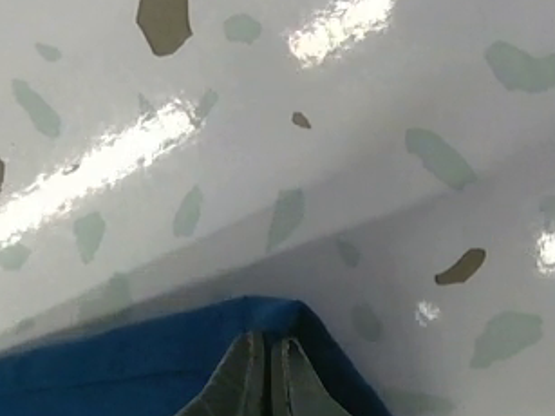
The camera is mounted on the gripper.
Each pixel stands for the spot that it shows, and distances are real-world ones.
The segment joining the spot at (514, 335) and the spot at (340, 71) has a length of 8 cm.
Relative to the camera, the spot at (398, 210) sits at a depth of 18 cm.
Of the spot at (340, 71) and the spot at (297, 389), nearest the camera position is the spot at (297, 389).
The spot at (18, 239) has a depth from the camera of 20 cm.
